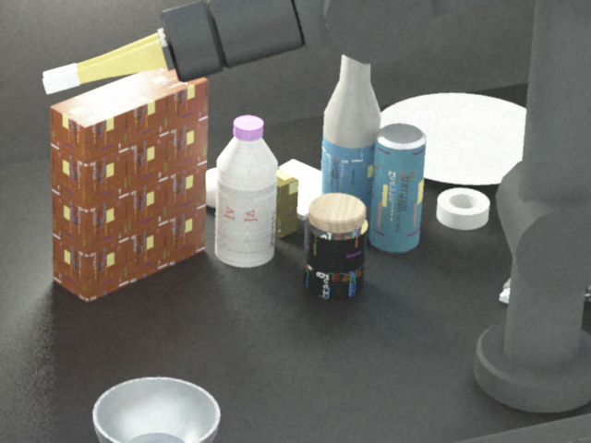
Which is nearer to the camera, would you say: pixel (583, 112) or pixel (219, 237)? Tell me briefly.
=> Checking pixel (583, 112) against pixel (219, 237), the one with less depth is pixel (583, 112).
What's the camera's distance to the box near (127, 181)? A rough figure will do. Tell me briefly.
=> Along the camera's viewing axis, the box near (127, 181) is 235 cm out.
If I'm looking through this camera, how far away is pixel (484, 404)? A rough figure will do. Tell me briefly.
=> In this image, the depth of pixel (484, 404) is roughly 226 cm.
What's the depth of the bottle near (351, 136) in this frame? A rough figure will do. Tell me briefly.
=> From the viewpoint of this photo, the bottle near (351, 136) is 244 cm away.
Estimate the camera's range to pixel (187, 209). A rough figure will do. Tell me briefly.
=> The estimated depth of pixel (187, 209) from the camera is 243 cm.
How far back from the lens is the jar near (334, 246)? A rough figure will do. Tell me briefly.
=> In this image, the depth of the jar near (334, 246) is roughly 237 cm.
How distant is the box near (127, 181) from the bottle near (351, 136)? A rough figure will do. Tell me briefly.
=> Straight-line distance, the bottle near (351, 136) to the box near (127, 181): 25 cm.
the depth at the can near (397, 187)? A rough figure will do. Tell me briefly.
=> The estimated depth of the can near (397, 187) from the camera is 244 cm.
